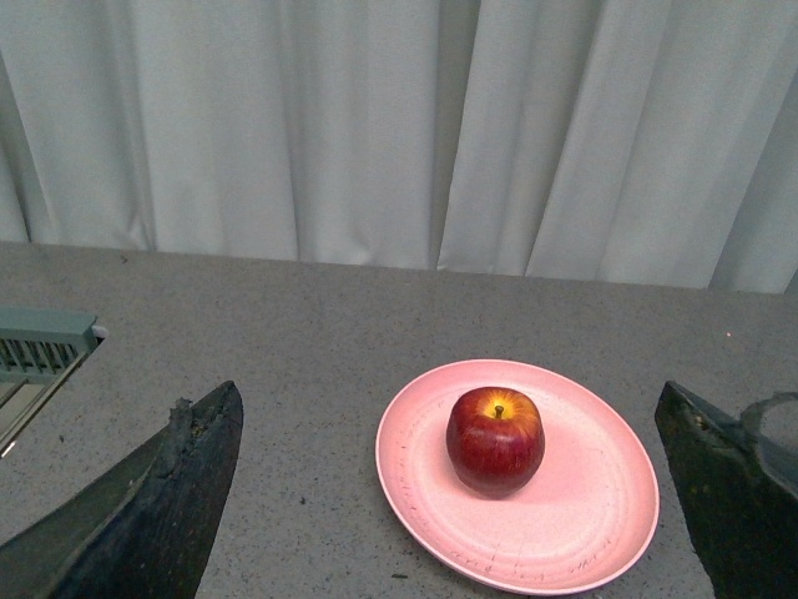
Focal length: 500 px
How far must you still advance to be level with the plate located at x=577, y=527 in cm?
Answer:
16.4 cm.
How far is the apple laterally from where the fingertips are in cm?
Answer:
6.0 cm right.
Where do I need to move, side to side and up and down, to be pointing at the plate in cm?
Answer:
12.7 cm right, then 26.7 cm down.
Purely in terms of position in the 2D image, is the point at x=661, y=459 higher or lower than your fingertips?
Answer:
Lower.
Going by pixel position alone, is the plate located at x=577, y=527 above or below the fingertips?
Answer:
Below.
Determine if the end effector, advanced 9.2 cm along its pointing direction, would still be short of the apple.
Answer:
Yep.
